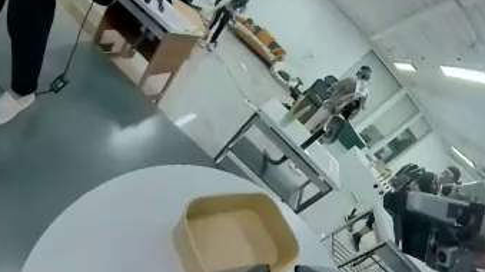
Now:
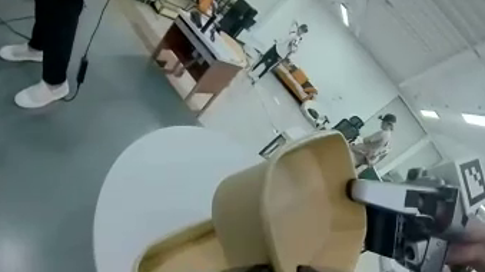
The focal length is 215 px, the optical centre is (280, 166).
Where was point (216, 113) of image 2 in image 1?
[178, 94]
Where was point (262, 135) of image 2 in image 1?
[233, 107]
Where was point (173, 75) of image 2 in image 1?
[122, 57]
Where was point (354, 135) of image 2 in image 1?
[329, 94]
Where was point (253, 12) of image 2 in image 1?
out of view
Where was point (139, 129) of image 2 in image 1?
[88, 135]
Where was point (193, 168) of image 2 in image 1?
[135, 265]
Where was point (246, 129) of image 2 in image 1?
[215, 104]
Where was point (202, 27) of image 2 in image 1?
out of view
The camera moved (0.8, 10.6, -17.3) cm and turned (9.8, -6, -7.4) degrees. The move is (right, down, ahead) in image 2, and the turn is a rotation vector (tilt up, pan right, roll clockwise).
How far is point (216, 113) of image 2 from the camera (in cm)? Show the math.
In image 1: (178, 94)
Lens distortion: too large to triangulate
Depth by eye ≈ 239.8 cm
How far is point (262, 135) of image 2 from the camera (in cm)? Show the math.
In image 1: (233, 107)
Lens distortion: small
Without the rotation = (233, 107) rotated by (-9.8, 6, 7.4) degrees = (263, 142)
Parallax in y = 142 − 135 = 7 px, too small to triangulate
Depth by eye ≈ 297.4 cm
